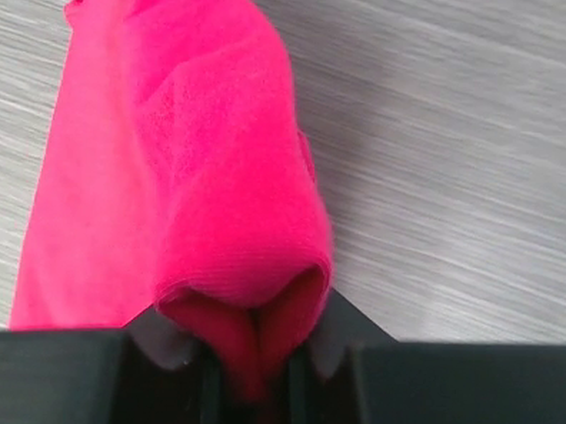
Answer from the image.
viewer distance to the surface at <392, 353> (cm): 3.6
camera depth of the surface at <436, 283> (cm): 25.7
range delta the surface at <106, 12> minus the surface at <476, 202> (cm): -4.0
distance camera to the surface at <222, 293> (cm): 9.7
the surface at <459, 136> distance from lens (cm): 24.3
